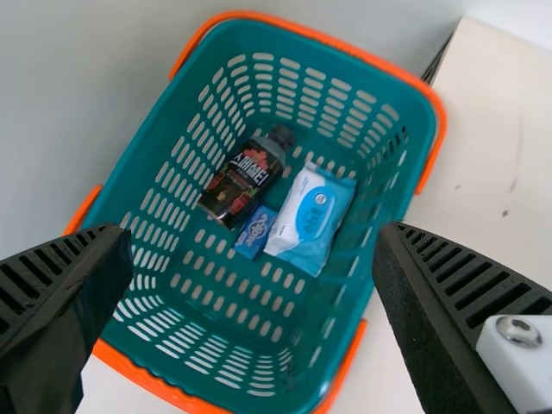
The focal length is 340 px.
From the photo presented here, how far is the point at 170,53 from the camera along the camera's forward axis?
0.442 meters

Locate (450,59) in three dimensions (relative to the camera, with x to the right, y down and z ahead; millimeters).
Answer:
(216, -177, 413)

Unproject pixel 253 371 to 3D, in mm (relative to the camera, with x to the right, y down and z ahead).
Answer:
(-25, 187, 369)

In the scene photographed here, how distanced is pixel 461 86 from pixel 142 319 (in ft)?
1.512

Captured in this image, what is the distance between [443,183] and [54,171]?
1.424 feet

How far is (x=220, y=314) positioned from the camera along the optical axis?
0.473 m

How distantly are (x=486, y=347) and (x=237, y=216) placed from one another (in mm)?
408

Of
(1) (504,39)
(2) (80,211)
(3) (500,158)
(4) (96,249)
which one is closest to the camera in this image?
(4) (96,249)

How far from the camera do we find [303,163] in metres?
0.529

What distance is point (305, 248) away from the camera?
0.453 meters

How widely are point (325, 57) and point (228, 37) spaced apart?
11.1 cm

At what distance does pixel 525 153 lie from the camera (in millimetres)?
386

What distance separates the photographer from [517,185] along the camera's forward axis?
0.377 metres

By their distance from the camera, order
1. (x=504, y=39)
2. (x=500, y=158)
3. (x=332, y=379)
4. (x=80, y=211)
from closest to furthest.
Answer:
(x=332, y=379), (x=80, y=211), (x=500, y=158), (x=504, y=39)

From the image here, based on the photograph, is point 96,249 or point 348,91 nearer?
point 96,249

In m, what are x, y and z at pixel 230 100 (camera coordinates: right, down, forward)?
(-0.061, -0.135, 0.449)

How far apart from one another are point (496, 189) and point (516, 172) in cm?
3.2

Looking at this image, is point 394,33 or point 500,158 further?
point 394,33

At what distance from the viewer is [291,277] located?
487 millimetres

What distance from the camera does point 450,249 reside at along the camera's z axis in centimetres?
9.3

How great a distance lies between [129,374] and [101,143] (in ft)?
0.872

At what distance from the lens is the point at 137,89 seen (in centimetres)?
42.1

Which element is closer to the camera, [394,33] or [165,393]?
[165,393]
